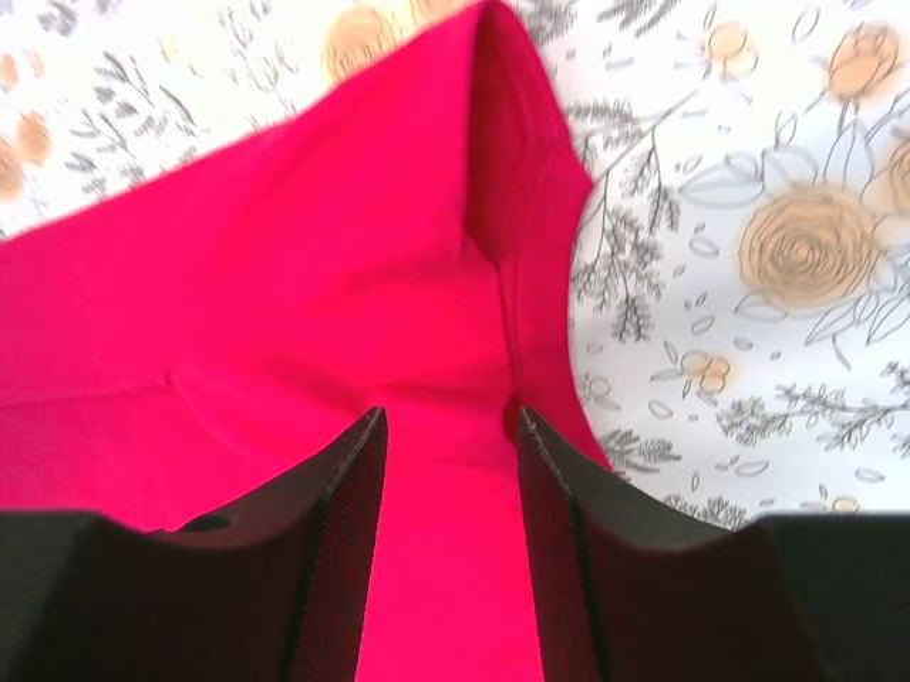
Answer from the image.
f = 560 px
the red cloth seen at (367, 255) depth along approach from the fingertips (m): 0.10
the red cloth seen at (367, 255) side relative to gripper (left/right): left
